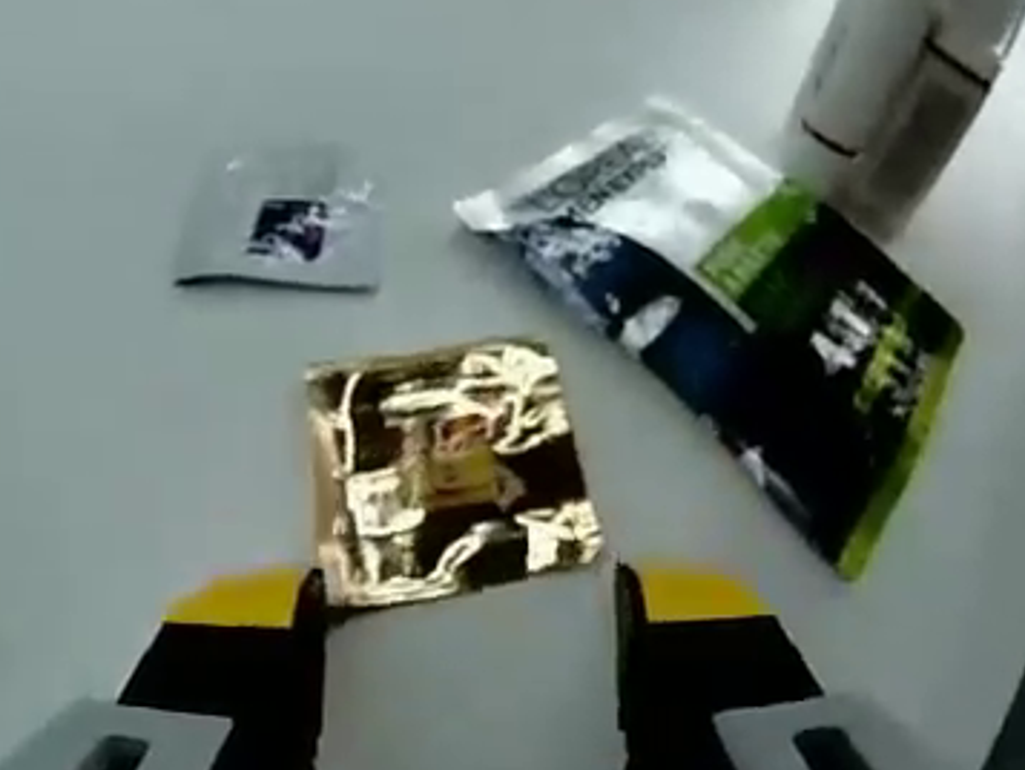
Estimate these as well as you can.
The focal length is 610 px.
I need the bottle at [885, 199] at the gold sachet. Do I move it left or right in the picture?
left
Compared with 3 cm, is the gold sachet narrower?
no
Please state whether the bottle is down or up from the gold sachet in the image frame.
up
